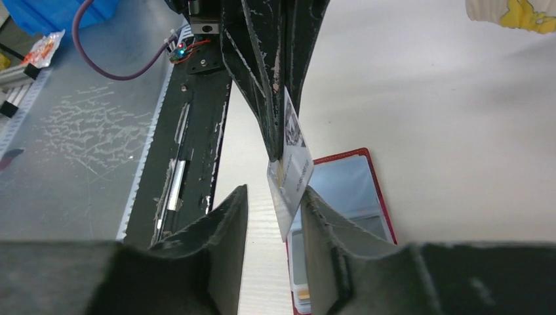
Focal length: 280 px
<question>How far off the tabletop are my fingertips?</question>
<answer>About 6.0 inches.</answer>
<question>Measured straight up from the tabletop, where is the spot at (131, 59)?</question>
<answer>About 0.0 inches.</answer>
